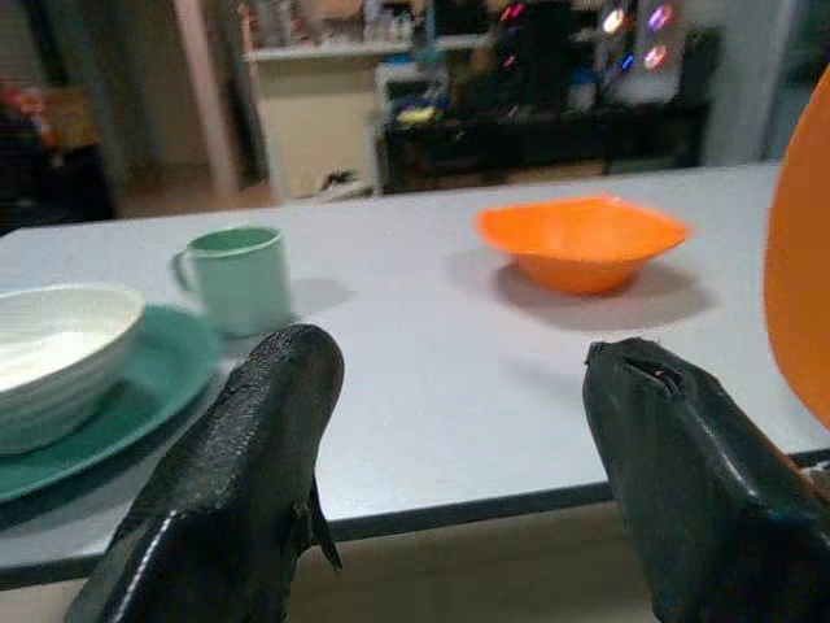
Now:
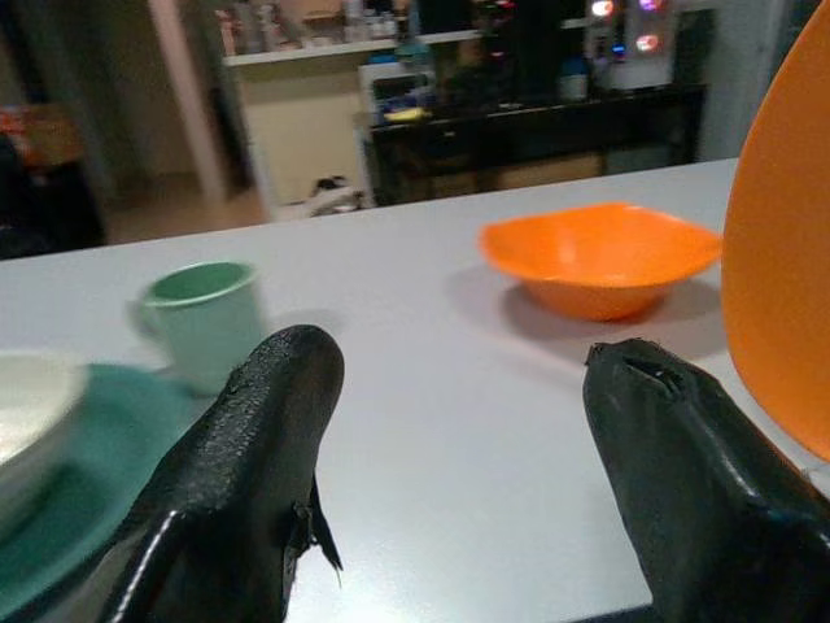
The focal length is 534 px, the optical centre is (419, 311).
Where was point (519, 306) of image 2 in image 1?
[509, 280]
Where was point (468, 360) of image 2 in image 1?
[462, 321]
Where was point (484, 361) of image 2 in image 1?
[475, 322]
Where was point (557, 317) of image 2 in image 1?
[542, 291]
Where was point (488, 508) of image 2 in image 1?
[470, 426]
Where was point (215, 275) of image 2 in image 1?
[244, 238]
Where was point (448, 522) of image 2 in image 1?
[436, 435]
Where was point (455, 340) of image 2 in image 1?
[452, 306]
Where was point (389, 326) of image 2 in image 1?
[394, 293]
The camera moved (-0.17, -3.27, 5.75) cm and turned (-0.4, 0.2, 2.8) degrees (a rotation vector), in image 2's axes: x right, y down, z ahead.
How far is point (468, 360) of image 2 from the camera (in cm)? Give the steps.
Same point in image 1: (462, 321)
Lens distortion: small
Without the rotation = (462, 321) rotated by (0.4, -0.2, -2.8) degrees = (460, 315)
Parallax in y = 315 - 360 = -45 px
Pixels from centre = 315 - 311 = 4 px
Depth = (focal length * move down - pixels from centre * move ahead) / parallax = (534 * (-3.27) - 4 * 5.75) / (-45) = (-1746.18 - 23) / (-45) = -1769.18 / (-45) = 39.3 cm
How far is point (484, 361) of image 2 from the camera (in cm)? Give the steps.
Same point in image 1: (475, 322)
Lens distortion: small
Without the rotation = (475, 322) rotated by (0.4, -0.2, -2.8) degrees = (473, 316)
Parallax in y = 316 - 361 = -45 px
Pixels from centre = 316 - 311 = 5 px
Depth = (focal length * move down - pixels from centre * move ahead) / parallax = (534 * (-3.27) - 5 * 5.75) / (-45) = (-1746.18 - 28.75) / (-45) = -1774.93 / (-45) = 39.4 cm
